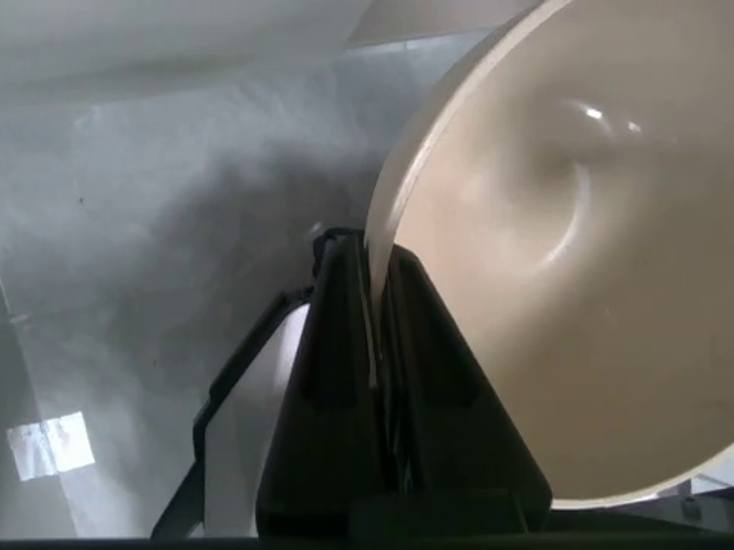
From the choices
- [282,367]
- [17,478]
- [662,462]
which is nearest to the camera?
[662,462]

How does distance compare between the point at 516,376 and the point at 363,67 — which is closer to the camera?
the point at 516,376

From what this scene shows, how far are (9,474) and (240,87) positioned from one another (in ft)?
1.724

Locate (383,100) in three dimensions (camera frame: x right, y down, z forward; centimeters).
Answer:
(1.8, -21.2, 61.1)

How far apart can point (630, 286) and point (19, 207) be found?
2.062 feet

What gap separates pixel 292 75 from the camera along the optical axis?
582 millimetres

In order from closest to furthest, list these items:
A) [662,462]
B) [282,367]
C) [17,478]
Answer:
[662,462] < [282,367] < [17,478]

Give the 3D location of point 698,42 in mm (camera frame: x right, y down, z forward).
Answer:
(86, -61, 136)

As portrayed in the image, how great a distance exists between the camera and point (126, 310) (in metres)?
0.603

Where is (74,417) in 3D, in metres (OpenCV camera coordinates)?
(-0.386, 0.189, 0.626)

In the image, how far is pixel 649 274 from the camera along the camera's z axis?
0.173 metres

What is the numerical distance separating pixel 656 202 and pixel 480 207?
0.060 m

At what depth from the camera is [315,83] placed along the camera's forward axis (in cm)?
58.8

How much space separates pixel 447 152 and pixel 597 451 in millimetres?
99

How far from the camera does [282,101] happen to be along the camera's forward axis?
583 mm

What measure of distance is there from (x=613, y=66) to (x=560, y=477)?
11.6cm

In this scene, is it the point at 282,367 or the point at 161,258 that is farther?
the point at 161,258

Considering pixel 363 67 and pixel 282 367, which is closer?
pixel 282 367

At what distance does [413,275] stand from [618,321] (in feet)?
0.345

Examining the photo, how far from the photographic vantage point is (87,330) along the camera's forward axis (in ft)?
1.961

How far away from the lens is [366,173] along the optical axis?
626 mm

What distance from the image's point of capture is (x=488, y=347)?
6.61 inches

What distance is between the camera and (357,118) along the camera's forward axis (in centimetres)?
60.6
